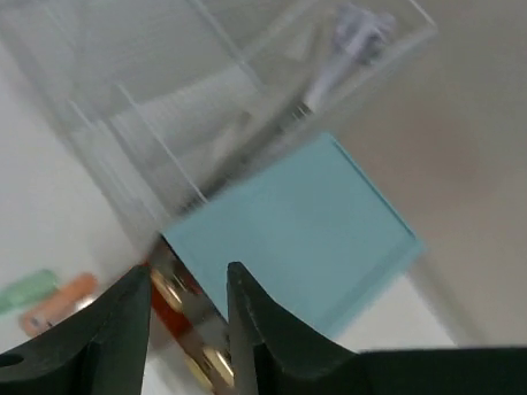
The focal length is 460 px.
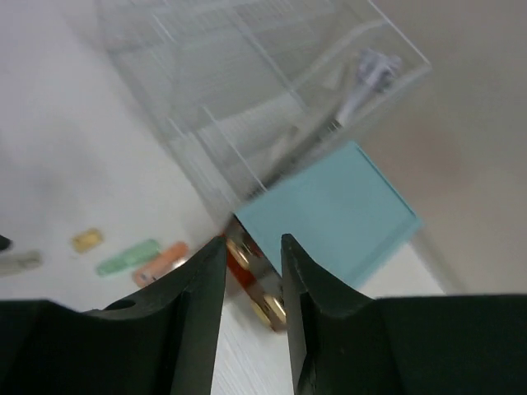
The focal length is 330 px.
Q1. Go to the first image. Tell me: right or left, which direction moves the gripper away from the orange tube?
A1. right

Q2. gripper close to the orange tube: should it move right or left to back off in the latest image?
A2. right

